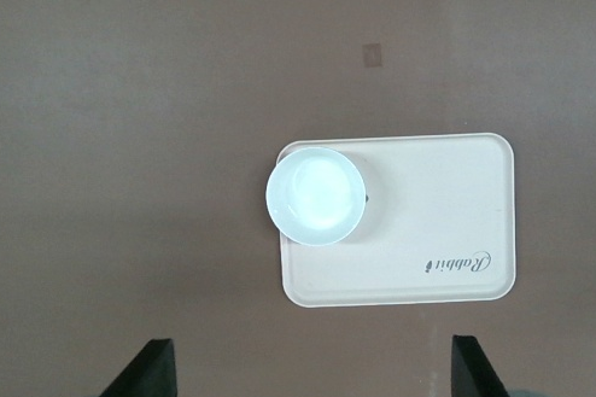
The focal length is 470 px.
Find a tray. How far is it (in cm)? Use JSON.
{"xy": [438, 261], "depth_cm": 61.5}
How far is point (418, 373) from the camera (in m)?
0.63
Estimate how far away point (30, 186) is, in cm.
61.8
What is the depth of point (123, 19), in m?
0.60
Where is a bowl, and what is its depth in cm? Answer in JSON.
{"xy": [317, 194], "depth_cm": 59.4}
